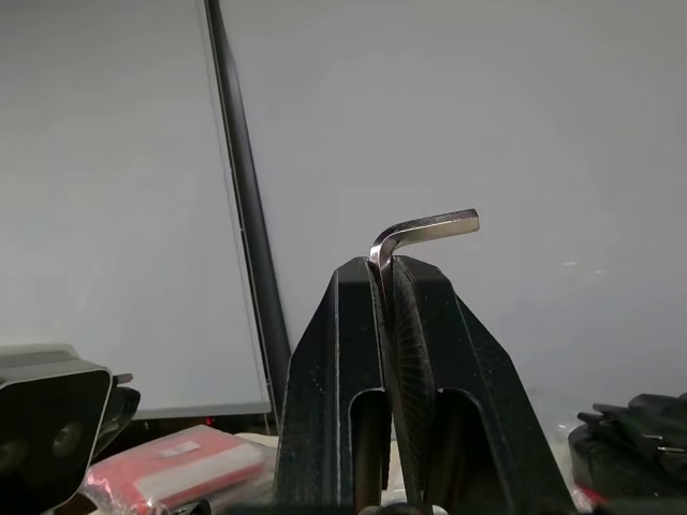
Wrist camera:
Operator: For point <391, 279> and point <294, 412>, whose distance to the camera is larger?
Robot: point <391, 279>
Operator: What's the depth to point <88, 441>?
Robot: 12.5 centimeters
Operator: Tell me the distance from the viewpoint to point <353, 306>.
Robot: 7.3 centimeters
